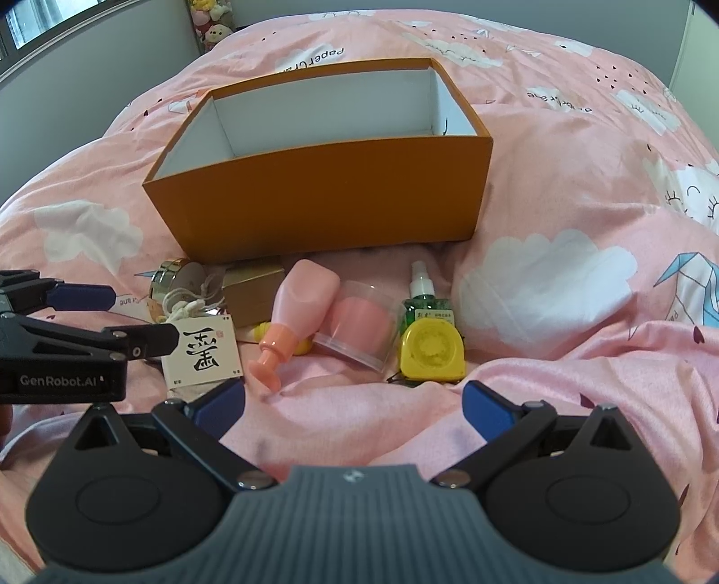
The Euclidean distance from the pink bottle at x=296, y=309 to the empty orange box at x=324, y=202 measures 0.092 m.
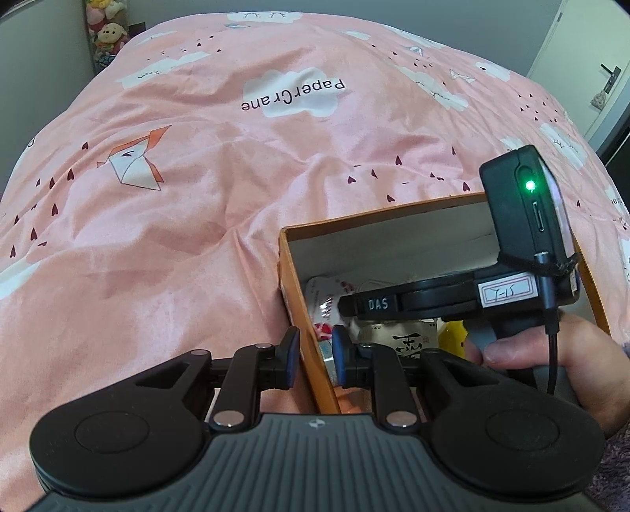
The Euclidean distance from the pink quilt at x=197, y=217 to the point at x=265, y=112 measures 0.252 m.
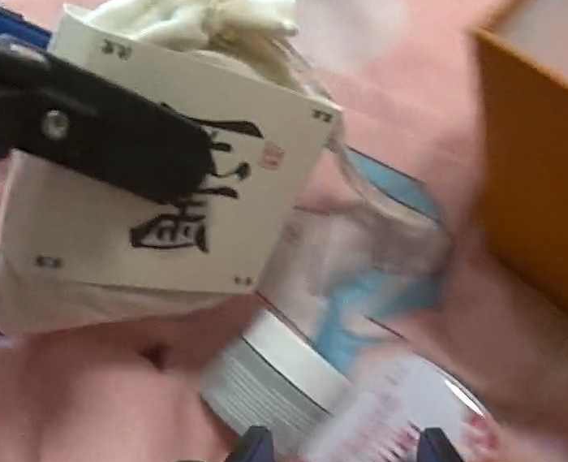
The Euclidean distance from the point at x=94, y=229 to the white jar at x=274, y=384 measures 0.081 m.
